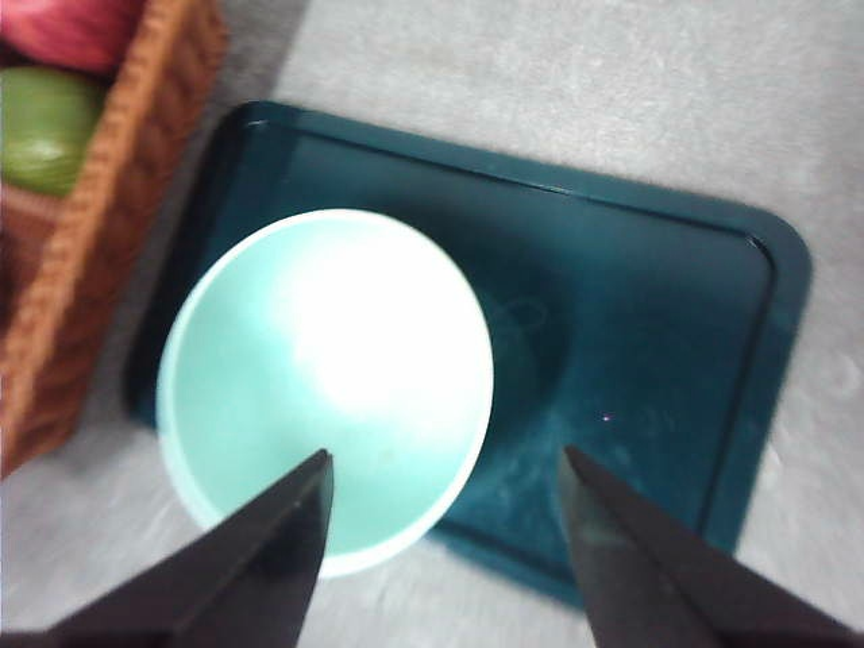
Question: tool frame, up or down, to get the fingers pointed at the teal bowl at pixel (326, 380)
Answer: It's down in the gripper's frame.

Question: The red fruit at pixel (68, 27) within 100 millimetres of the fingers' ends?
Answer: Nope.

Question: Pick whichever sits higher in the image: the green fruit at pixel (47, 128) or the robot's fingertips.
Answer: In the image, the green fruit at pixel (47, 128) appears higher than the robot's fingertips.

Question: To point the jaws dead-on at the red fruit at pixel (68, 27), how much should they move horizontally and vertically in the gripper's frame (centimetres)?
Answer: Go 15.8 centimetres to the left and 9.5 centimetres up.

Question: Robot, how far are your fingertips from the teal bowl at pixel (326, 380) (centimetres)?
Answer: Close to 14.9 centimetres.

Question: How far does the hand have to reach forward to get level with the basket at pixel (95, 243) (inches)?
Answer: That'd be 5.5 inches.

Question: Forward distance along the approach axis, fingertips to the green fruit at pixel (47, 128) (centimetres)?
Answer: Around 16.6 centimetres forward.

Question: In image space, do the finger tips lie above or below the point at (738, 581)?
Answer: In the camera image, the finger tips are above the point at (738, 581).

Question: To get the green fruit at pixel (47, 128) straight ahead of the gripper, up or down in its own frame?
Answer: Move up.

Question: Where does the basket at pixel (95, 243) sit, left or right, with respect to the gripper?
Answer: Should be left.

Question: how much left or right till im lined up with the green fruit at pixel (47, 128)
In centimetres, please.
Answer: 16.7 centimetres to the left or so.

